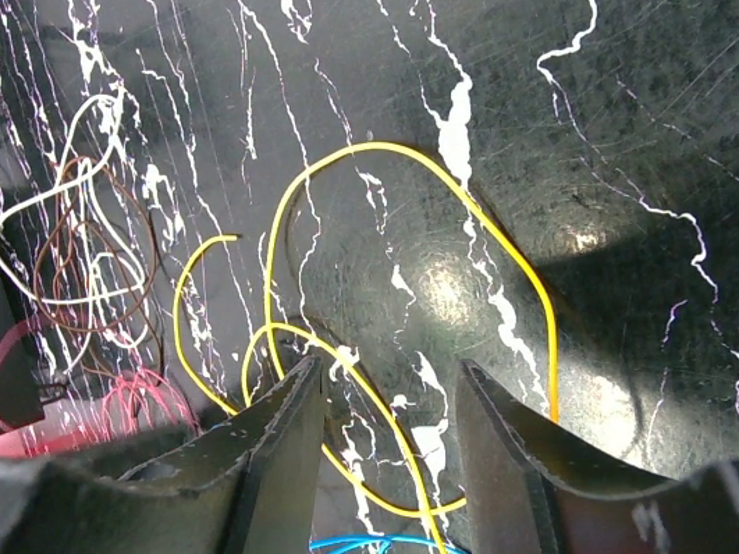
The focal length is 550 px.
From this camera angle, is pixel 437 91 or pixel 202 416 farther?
pixel 202 416

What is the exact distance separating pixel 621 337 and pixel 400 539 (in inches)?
5.23

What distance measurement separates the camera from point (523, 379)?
0.161 metres

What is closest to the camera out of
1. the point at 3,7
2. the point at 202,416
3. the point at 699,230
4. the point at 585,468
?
the point at 585,468

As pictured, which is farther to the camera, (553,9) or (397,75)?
(397,75)

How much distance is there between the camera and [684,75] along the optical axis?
0.116m

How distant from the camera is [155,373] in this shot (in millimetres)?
349

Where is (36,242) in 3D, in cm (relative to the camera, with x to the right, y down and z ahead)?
(-26.6, -2.7, 44.7)

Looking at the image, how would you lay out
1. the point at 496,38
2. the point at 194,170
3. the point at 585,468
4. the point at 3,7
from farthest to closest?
the point at 3,7 > the point at 194,170 > the point at 496,38 > the point at 585,468

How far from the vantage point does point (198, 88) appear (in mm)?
243

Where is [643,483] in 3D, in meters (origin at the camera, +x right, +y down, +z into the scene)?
(0.034, 0.026, 0.065)

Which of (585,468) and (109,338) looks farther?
(109,338)

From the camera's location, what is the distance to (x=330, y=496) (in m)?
0.246

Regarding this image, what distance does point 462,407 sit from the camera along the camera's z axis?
0.130 meters

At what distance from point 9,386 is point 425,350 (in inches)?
16.85

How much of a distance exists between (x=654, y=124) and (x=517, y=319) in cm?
6.4

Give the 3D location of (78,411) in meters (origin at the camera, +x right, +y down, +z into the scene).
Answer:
(-0.256, 0.119, 0.485)

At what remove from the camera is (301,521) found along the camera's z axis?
0.109m

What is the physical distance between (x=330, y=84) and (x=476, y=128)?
6.0 cm

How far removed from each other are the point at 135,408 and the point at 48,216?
0.519 ft

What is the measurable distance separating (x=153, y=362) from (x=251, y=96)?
7.79 inches

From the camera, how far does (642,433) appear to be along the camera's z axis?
0.139m

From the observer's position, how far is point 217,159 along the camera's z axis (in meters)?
0.245
